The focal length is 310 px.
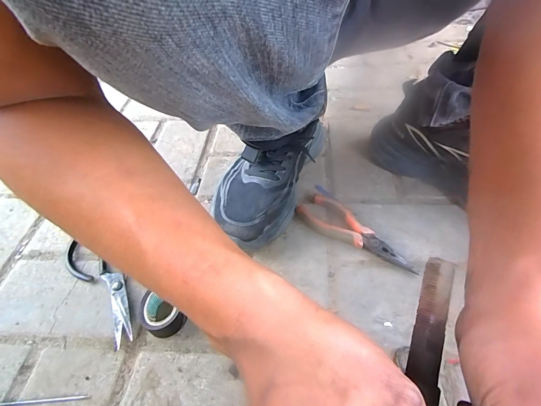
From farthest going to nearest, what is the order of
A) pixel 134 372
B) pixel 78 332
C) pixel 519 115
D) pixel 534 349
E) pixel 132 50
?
1. pixel 78 332
2. pixel 134 372
3. pixel 519 115
4. pixel 534 349
5. pixel 132 50

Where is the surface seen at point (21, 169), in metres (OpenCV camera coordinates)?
(-0.140, -0.019, 0.177)

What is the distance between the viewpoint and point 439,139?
363mm

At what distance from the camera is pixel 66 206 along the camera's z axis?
17.6 cm

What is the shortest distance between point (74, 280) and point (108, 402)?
0.15m

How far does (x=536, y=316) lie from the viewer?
5.22 inches

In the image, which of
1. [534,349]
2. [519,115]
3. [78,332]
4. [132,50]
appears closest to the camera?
[132,50]

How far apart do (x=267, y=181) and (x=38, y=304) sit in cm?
29.5

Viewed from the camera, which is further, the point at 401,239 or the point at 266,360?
the point at 401,239

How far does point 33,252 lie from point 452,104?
0.54 metres

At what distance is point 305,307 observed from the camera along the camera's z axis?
5.76 inches

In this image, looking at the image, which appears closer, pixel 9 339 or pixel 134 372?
pixel 134 372

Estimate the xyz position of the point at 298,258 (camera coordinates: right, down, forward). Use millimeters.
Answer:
(35, 67, 369)

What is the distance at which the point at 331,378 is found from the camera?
0.389 ft

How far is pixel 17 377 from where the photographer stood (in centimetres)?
30.9

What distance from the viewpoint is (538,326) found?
130mm

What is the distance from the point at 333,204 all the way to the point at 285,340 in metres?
0.29

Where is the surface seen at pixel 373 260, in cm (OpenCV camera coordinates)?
(12.2, 6.8, 35.5)

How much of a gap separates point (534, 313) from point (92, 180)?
0.762 ft

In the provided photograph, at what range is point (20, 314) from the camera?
13.79 inches

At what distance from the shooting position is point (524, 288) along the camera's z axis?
0.465 ft

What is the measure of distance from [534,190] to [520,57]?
8.5cm

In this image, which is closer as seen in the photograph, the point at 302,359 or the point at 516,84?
the point at 302,359
